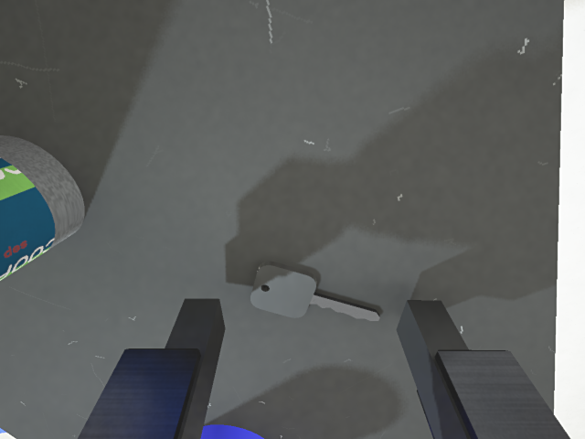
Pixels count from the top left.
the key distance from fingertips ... 1 cm
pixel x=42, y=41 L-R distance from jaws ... 9 cm left
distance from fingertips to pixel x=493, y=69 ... 10 cm
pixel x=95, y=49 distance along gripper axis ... 3 cm
